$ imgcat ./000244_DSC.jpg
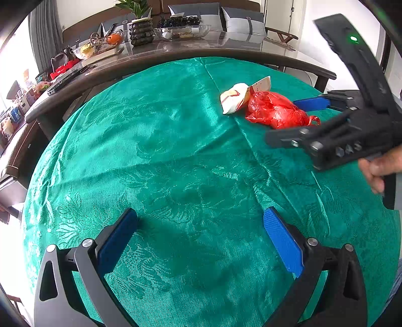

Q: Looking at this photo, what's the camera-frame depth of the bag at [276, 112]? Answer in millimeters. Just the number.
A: 150
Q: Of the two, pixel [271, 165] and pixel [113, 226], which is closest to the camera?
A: pixel [113, 226]
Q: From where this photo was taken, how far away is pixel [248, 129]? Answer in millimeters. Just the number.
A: 167
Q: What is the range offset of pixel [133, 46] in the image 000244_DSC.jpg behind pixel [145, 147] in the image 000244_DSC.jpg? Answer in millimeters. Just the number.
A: 300
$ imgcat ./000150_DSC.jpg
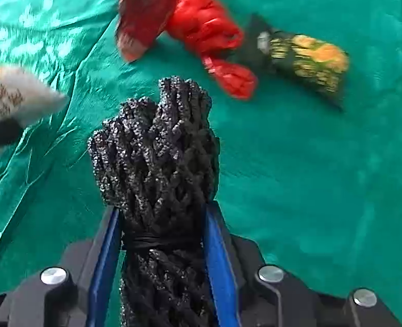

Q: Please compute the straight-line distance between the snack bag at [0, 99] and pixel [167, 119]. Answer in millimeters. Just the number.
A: 129
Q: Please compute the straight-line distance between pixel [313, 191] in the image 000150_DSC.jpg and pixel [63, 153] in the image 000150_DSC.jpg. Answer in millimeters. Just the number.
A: 165
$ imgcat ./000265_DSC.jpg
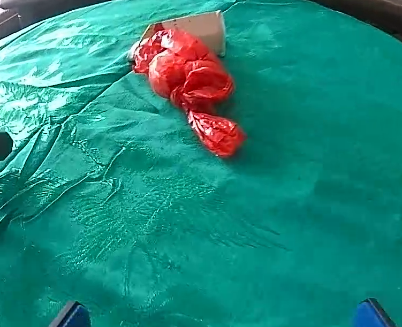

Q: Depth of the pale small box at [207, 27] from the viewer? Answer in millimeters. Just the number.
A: 244
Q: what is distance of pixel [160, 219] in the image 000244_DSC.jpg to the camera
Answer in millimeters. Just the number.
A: 109
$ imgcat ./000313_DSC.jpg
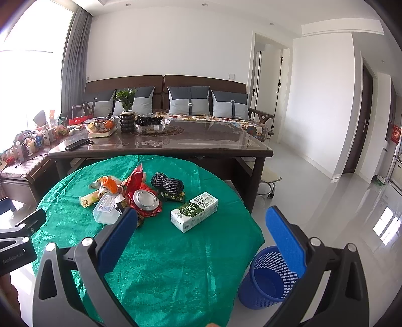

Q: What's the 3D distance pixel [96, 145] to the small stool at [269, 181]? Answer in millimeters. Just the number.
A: 1138
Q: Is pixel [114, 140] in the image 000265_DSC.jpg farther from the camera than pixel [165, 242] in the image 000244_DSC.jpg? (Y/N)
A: Y
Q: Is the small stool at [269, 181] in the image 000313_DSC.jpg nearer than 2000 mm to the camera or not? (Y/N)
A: Y
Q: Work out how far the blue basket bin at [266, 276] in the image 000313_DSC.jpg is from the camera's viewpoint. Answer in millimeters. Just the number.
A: 557
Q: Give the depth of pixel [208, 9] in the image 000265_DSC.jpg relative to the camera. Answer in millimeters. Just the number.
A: 376
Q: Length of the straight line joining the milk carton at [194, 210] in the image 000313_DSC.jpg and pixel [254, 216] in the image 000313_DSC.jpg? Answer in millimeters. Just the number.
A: 806
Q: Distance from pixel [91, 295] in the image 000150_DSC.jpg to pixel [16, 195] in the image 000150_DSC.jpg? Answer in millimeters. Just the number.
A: 155
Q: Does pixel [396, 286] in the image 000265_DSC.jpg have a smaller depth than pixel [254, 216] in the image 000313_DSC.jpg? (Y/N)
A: Y
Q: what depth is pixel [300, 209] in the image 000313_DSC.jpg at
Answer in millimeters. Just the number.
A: 1099
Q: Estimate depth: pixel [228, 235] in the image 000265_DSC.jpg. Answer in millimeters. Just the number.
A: 144
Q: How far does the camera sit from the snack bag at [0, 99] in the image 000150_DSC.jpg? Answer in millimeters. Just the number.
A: 170
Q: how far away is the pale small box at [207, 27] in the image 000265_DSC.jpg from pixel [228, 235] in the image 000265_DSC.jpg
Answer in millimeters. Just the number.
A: 172
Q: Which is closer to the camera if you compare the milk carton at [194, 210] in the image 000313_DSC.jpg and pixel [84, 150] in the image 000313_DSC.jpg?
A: milk carton at [194, 210] in the image 000313_DSC.jpg
